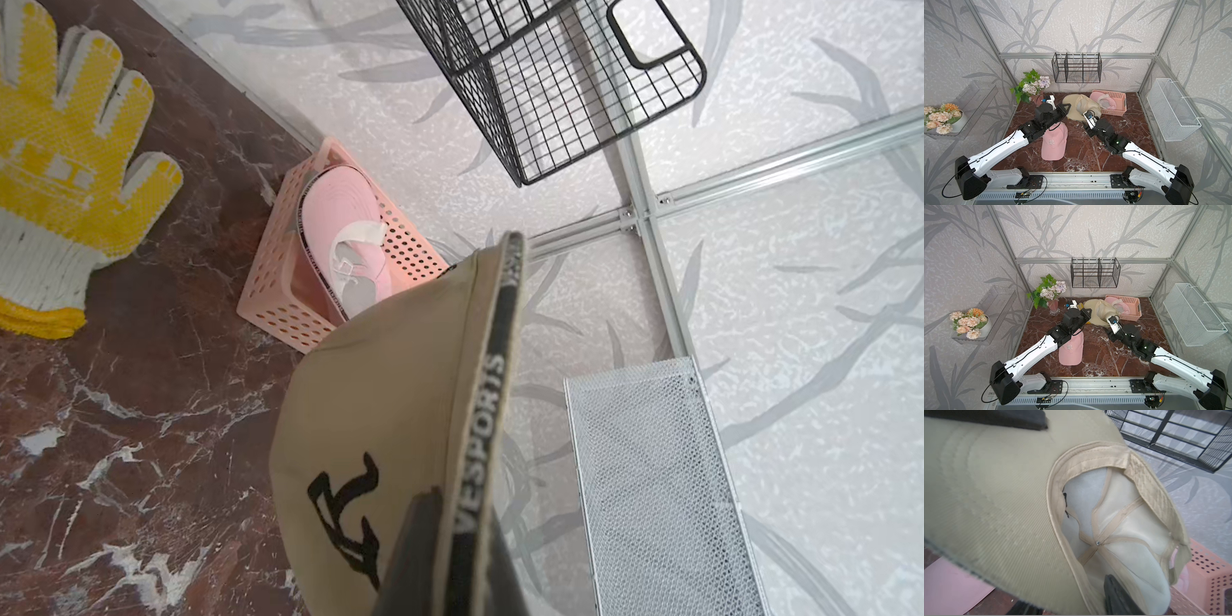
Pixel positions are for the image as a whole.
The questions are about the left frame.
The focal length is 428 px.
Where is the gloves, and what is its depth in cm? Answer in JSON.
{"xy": [34, 138], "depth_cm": 29.8}
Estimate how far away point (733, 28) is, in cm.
51.5
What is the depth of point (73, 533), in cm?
27.6
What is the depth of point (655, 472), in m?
0.622
